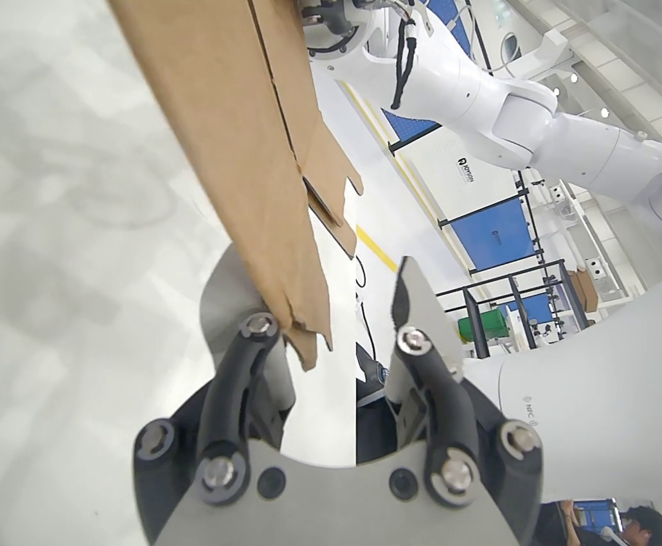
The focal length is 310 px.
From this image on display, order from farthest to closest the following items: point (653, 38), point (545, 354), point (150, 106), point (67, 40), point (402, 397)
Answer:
point (653, 38)
point (545, 354)
point (150, 106)
point (67, 40)
point (402, 397)

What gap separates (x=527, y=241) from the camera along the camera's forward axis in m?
3.77

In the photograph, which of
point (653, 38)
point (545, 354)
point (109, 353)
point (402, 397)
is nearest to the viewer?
point (402, 397)

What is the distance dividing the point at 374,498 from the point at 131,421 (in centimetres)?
20.7

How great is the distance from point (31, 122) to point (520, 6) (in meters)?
7.00

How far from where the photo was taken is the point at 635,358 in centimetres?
32.3

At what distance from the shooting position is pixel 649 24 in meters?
3.14

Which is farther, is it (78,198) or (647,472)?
(647,472)

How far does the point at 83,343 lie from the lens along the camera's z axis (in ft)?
0.62

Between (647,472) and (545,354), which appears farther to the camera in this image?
(545,354)

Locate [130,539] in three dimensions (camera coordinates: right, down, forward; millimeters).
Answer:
(-120, 160, 177)

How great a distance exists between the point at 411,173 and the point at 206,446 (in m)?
3.73

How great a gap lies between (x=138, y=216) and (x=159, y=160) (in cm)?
6.5

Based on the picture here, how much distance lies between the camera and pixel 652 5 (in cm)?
298.7

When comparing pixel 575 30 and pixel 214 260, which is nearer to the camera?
pixel 214 260

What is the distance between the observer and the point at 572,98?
14.534 feet

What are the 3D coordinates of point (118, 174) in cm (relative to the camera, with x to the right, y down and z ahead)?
(-16.8, -7.8, 24.0)

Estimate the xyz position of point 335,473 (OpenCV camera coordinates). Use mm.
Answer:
(1, 39, 60)

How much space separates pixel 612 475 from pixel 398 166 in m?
3.35

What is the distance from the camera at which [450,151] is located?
3179 mm

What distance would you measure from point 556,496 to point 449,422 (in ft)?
1.71

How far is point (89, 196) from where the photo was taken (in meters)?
0.22

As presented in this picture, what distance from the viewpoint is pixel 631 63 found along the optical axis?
3623 mm
